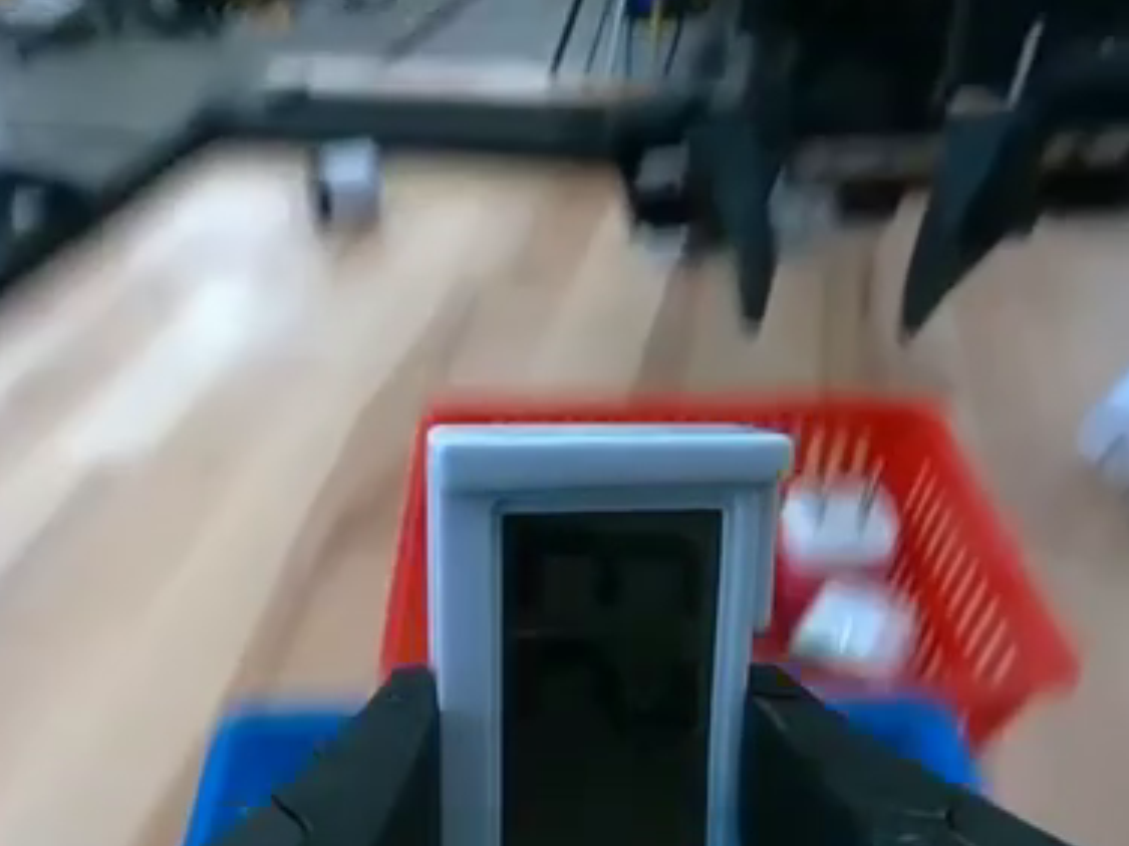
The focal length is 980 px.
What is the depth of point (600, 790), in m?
0.097
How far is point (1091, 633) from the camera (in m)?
0.294
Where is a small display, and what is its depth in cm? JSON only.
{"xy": [612, 573], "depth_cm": 9.3}
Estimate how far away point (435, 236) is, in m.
0.528
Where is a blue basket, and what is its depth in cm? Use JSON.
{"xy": [269, 739], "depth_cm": 20.6}
